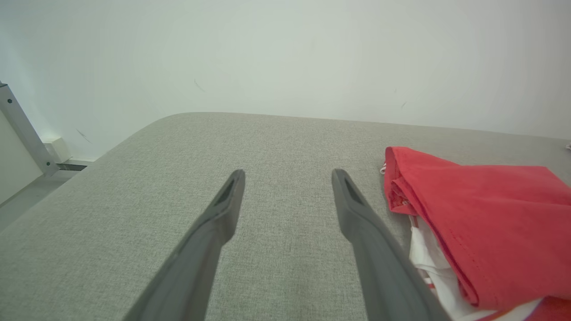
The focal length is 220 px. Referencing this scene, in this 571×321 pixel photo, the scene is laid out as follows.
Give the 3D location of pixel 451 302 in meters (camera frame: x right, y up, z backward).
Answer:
(0.127, -0.101, -0.157)

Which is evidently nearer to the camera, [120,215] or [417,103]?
[120,215]

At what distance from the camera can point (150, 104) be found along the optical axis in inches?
25.82

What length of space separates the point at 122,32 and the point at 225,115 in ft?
1.308

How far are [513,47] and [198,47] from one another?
2.649 feet

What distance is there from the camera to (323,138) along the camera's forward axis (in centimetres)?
36.8

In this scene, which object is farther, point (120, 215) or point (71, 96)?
point (71, 96)

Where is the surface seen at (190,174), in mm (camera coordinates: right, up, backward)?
(-125, -6, -284)

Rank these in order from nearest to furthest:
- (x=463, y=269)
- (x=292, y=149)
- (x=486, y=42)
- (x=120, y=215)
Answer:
(x=463, y=269) < (x=120, y=215) < (x=292, y=149) < (x=486, y=42)

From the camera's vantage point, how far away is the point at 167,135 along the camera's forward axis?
1.269 feet

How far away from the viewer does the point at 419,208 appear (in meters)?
0.201

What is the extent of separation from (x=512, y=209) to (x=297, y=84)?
0.527m

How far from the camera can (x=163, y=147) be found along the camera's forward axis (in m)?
0.349

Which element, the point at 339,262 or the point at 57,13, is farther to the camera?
the point at 57,13

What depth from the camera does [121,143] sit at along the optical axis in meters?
0.374

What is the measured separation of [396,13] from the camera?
49.5 centimetres

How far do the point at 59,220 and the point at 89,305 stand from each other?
0.420ft

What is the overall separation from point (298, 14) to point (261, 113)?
0.269 m

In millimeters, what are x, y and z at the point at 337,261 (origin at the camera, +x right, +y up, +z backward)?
(47, -82, -193)

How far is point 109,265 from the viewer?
18.8 cm

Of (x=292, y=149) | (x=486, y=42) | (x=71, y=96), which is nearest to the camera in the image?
(x=292, y=149)

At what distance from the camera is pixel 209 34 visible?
0.547 meters

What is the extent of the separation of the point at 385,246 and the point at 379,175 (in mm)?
235
